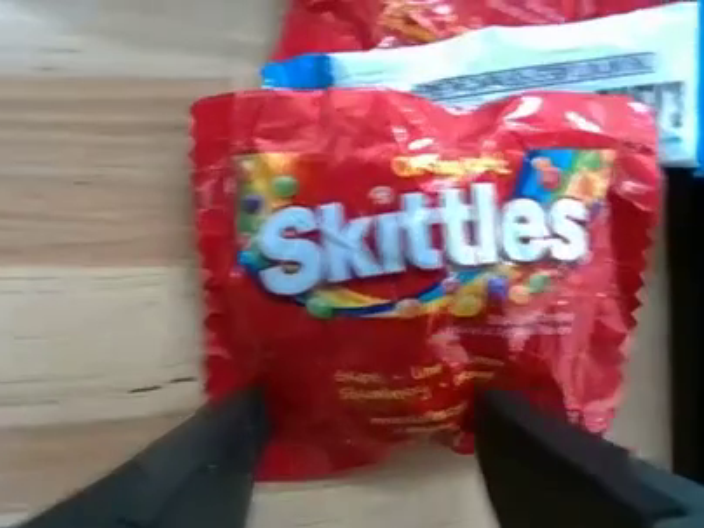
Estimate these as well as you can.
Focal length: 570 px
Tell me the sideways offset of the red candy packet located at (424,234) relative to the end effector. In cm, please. right: 0.6
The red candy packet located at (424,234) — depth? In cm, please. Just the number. 8.5
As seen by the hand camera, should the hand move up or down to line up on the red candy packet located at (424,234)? up
